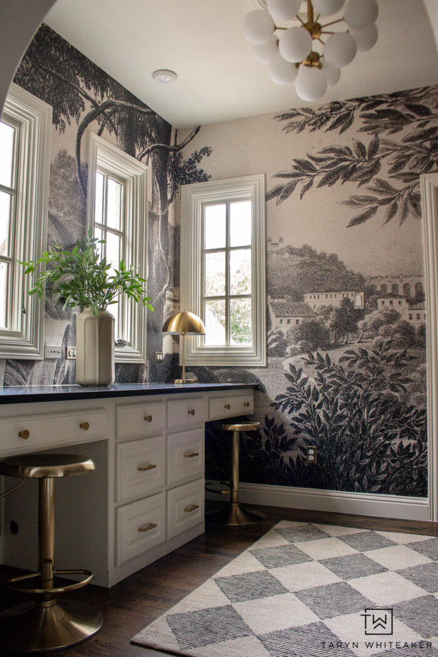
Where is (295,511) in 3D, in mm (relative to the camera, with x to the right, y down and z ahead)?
(502, 1208, 3375)

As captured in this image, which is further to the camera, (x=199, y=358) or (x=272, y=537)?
(x=199, y=358)

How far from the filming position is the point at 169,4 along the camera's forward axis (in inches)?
103

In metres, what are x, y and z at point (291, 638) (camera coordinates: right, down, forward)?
(0.24, 1.03, 1.69)

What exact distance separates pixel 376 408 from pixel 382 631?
173 cm

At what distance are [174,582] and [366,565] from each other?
35.2 inches

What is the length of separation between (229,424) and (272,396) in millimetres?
559

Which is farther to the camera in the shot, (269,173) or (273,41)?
(269,173)

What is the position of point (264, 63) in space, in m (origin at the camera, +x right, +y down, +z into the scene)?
(0.28, -1.62, 3.13)

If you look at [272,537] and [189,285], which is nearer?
[272,537]

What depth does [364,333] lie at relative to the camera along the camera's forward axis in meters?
3.38

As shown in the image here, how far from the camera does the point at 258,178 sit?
12.4 ft

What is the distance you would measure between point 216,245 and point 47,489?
2580 millimetres

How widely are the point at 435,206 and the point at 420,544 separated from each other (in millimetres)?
2033

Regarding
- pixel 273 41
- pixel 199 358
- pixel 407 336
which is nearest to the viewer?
pixel 273 41

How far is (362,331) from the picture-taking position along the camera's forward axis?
3.38 meters

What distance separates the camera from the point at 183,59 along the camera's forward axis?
123 inches

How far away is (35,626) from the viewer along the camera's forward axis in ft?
5.60

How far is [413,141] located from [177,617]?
3.07 metres

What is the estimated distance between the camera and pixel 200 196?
400 centimetres

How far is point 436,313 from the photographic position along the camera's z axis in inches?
126

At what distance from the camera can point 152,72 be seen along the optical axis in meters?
3.25

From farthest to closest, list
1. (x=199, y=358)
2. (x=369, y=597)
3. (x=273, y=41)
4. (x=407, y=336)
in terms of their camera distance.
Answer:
1. (x=199, y=358)
2. (x=407, y=336)
3. (x=273, y=41)
4. (x=369, y=597)
